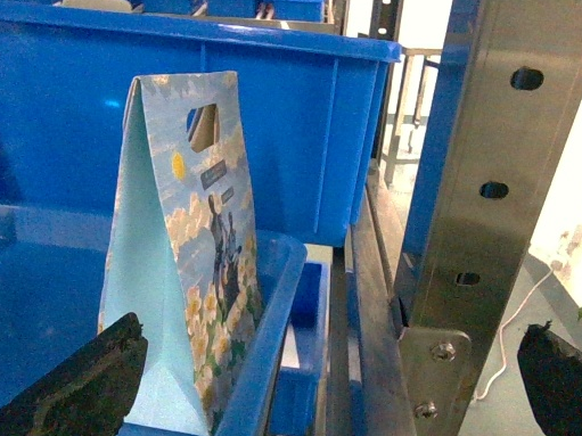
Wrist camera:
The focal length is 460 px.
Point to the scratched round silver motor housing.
The camera can't see the scratched round silver motor housing from here.
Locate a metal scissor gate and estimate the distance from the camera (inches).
I don't see any metal scissor gate in this image.
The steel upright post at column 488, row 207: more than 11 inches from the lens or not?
No
